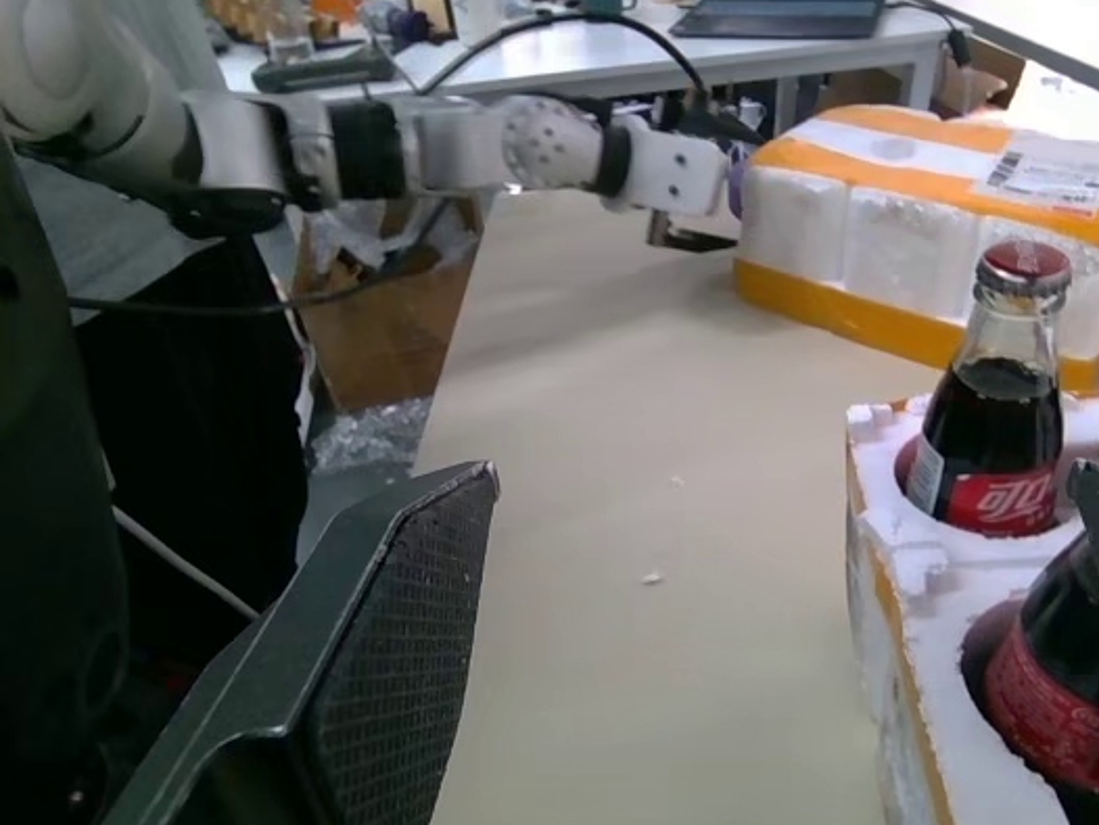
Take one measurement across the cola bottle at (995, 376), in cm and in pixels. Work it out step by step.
Real size: about 9.6 cm
Opposite edges: (976, 531), (1012, 241)
Size in pixels = sqrt((1012 - 976)^2 + (531 - 241)^2) = 292 px
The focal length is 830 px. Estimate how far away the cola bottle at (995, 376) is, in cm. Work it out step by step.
Depth = focal length * real size / size in pixels = 830 * 9.6 / 292 = 27.3 cm
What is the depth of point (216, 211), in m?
0.446
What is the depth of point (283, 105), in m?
0.467
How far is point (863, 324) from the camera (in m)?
0.539
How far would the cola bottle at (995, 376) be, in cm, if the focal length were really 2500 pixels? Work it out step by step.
Depth = focal length * real size / size in pixels = 2500 * 9.6 / 292 = 82.2 cm
